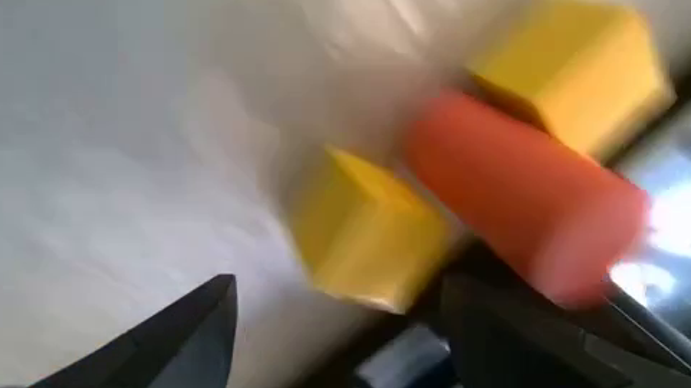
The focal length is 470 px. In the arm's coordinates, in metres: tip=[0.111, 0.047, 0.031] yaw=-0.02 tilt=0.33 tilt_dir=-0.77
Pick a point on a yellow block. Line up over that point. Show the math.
Yellow block: at (367, 233)
Where the gripper would land: (311, 233)
Error right in the picture ~ 0.012 m
Error up in the picture ~ 0.004 m
Picture right, in the arm's axes = (cos(yaw), sin(yaw)) = (cos(-0.02), sin(-0.02)) = (1.000, -0.020)
Picture up, in the arm's axes = (-sin(yaw), cos(yaw)) = (0.020, 1.000)
Move = error right * picture right + error up * picture up = 0.012 * (1.000, -0.020) + 0.004 * (0.020, 1.000) = (0.012, 0.004) m
New position = tip + move = (0.111, 0.047) + (0.012, 0.004) = (0.123, 0.051) m
Distance to move = sqrt(0.012**2 + 0.004**2) = 0.013 m
Lined up to begin with (within 0.02 m)? 0.013 < 0.02, so yes
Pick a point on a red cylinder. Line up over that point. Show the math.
Red cylinder: at (525, 196)
Where the gripper would land: (311, 233)
Error right in the picture ~ 0.044 m
Error up in the picture ~ 0.021 m
Picture right, in the arm's axes = (cos(yaw), sin(yaw)) = (cos(-0.02), sin(-0.02)) = (1.000, -0.020)
Picture up, in the arm's axes = (-sin(yaw), cos(yaw)) = (0.020, 1.000)
Move = error right * picture right + error up * picture up = 0.044 * (1.000, -0.020) + 0.021 * (0.020, 1.000) = (0.044, 0.020) m
New position = tip + move = (0.111, 0.047) + (0.044, 0.020) = (0.155, 0.067) m
Distance to move = sqrt(0.044**2 + 0.020**2) = 0.048 m
Lined up to begin with (within 0.02 m)? 0.048 >= 0.02, so no
